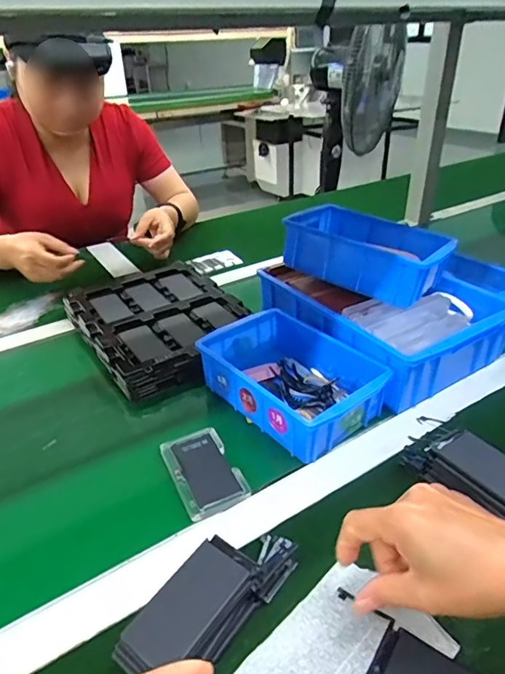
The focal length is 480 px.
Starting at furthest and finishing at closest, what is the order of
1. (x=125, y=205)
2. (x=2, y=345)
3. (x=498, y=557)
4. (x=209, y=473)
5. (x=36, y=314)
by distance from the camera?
1. (x=125, y=205)
2. (x=36, y=314)
3. (x=2, y=345)
4. (x=209, y=473)
5. (x=498, y=557)

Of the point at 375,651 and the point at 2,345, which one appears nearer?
the point at 375,651

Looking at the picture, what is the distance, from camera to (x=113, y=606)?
1.206 feet

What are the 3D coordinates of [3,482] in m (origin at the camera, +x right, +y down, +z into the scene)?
(-0.253, 0.147, 0.486)

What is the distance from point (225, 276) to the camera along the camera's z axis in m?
0.85

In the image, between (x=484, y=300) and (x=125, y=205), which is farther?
(x=125, y=205)

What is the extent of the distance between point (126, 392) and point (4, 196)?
1.912 ft

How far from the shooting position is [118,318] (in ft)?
2.29

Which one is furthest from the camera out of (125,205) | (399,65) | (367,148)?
(367,148)

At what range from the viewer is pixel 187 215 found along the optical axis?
3.727ft

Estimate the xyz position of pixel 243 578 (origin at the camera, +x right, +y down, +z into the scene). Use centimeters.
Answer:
(-0.6, 16.9, 33.7)

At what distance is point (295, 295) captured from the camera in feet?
2.09

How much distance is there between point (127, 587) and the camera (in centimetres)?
38.0

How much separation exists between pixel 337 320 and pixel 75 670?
419mm

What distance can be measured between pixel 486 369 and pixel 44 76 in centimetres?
81.9

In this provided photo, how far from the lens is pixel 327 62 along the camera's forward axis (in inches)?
53.21

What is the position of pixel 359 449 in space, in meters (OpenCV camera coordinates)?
(0.133, 0.139, 0.593)

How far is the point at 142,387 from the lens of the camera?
0.59m

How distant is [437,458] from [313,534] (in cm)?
14.1

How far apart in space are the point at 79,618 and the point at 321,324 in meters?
0.40

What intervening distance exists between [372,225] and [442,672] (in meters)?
0.54

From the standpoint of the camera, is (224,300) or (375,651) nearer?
(375,651)

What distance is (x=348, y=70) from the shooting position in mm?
1300
